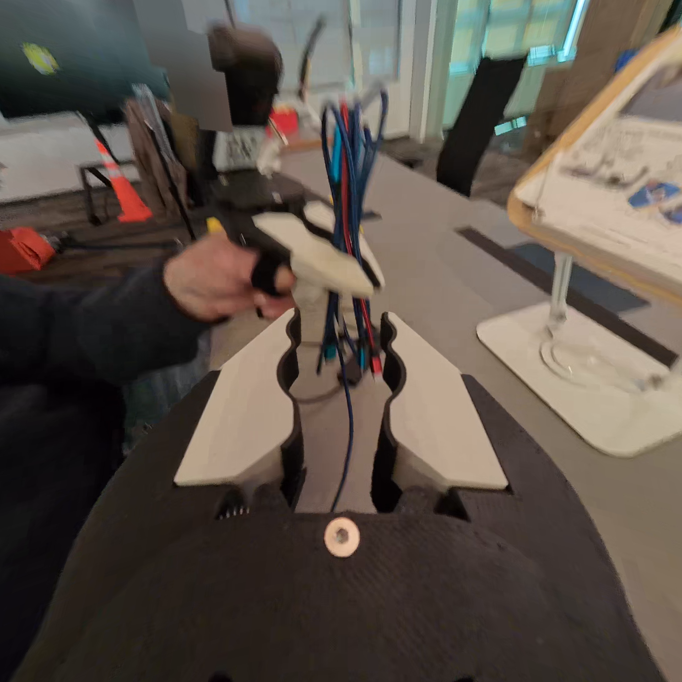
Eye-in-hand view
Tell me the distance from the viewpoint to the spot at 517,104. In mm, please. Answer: 4400 millimetres
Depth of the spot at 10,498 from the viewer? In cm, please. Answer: 22.8 centimetres
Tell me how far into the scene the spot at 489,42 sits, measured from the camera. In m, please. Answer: 4.085 metres
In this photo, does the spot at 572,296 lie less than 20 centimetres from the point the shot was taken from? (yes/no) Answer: no
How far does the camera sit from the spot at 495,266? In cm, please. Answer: 57.4 centimetres
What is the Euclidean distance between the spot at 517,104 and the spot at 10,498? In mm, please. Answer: 6353 millimetres
